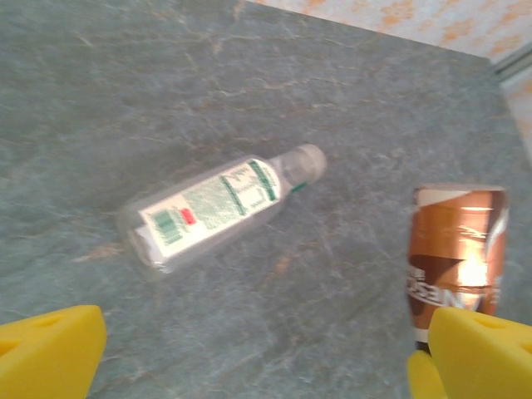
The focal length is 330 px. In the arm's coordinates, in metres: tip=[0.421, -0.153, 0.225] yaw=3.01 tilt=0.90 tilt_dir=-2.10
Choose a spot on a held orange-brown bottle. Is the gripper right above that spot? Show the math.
Held orange-brown bottle: pixel (456, 249)
Spot straight below the gripper: (159, 320)
Gap right in the picture ≈ 0.150 m
Gap up in the picture ≈ 0.040 m
Picture right, in the arm's axes = (cos(yaw), sin(yaw)) = (cos(3.01), sin(3.01)) = (-0.991, 0.131)
Picture up, in the arm's axes = (-sin(yaw), cos(yaw)) = (-0.131, -0.991)
Move = gap right * picture right + gap up * picture up = 0.150 * (-0.991, 0.131) + 0.040 * (-0.131, -0.991) = (-0.154, -0.020) m
Target = tip + move = (0.421, -0.153) + (-0.154, -0.020) = (0.267, -0.173) m
Distance to move = sqrt((-0.154)^2 + (-0.020)^2) = 0.155 m
Lined up (within 0.02 m)? 0.155 >= 0.02, so no
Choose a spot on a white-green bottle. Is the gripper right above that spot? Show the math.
White-green bottle: pixel (219, 205)
Spot straight below the gripper: (159, 320)
Gap right in the picture ≈ 0.026 m
Gap up in the picture ≈ 0.083 m
Picture right, in the arm's axes = (cos(yaw), sin(yaw)) = (cos(3.01), sin(3.01)) = (-0.991, 0.131)
Picture up, in the arm's axes = (-sin(yaw), cos(yaw)) = (-0.131, -0.991)
Move = gap right * picture right + gap up * picture up = 0.026 * (-0.991, 0.131) + 0.083 * (-0.131, -0.991) = (-0.037, -0.079) m
Target = tip + move = (0.421, -0.153) + (-0.037, -0.079) = (0.384, -0.232) m
Distance to move = sqrt((-0.037)^2 + (-0.079)^2) = 0.087 m
Lined up (within 0.02 m)? 0.087 >= 0.02, so no
